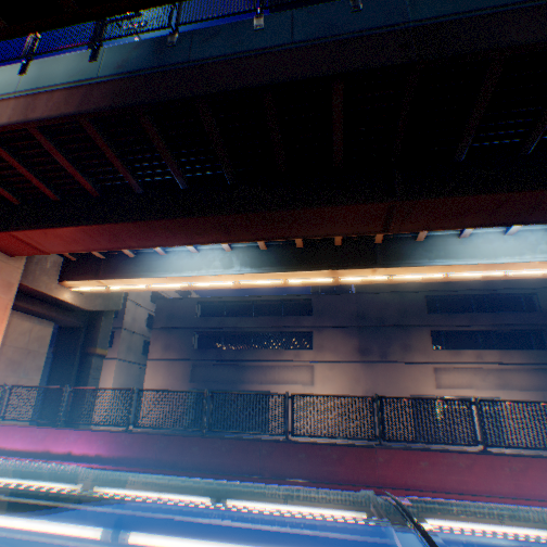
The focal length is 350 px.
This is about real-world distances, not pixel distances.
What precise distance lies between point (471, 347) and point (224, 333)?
21.4 m

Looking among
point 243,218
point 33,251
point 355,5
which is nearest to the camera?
point 355,5

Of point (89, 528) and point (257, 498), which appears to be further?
point (257, 498)

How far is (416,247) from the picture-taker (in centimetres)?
1562

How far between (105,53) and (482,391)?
103ft

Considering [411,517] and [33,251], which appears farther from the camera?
[33,251]

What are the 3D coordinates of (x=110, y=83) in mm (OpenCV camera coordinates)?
(-4627, -5397, 9605)

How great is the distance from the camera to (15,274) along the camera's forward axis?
50.3 ft

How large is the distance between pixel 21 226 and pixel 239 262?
9016 millimetres

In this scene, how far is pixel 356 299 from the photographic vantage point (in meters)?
31.5

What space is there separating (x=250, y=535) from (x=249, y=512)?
2979 millimetres

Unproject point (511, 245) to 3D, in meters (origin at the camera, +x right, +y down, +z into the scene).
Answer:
(9.94, -1.16, 14.96)

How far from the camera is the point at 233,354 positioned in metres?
31.6

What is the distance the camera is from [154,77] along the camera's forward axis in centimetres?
935

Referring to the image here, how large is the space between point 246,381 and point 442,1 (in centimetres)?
2826

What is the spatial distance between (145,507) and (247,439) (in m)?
6.89

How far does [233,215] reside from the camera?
11.5 m

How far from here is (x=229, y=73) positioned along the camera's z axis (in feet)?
29.2

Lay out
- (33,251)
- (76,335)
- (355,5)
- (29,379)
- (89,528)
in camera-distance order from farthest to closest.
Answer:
(76,335) → (29,379) → (33,251) → (355,5) → (89,528)

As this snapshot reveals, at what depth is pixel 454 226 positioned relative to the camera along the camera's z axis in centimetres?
1194

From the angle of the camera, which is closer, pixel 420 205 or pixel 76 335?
pixel 420 205

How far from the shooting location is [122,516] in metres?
3.19

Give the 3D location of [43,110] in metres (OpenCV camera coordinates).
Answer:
(-6.62, -4.72, 9.71)
